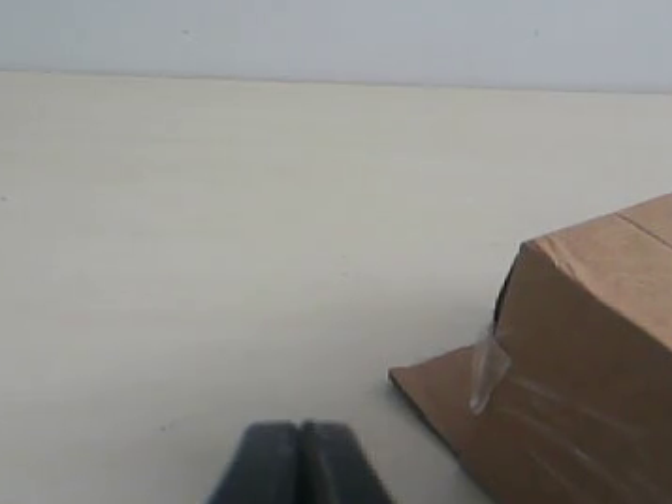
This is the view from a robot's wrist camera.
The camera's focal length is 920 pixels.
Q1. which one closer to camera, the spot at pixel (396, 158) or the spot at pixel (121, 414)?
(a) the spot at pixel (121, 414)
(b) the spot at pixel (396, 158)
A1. a

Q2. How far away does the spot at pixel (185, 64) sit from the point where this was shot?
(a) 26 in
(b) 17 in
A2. a

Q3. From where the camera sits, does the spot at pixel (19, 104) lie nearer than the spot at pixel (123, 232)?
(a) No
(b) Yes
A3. a

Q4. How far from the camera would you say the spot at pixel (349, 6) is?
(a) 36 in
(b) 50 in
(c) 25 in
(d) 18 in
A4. c

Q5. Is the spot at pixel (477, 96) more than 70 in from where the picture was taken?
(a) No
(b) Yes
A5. a

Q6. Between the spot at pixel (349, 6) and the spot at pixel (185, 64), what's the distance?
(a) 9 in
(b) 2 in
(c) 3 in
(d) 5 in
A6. d

